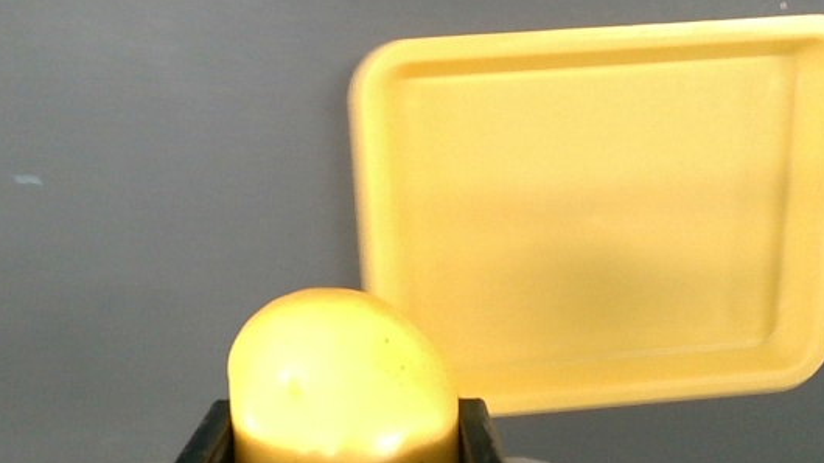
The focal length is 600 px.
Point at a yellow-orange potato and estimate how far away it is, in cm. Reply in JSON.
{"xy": [338, 424], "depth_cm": 13.5}
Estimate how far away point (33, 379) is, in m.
0.444
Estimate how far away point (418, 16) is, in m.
0.396
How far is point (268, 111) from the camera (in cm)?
40.6
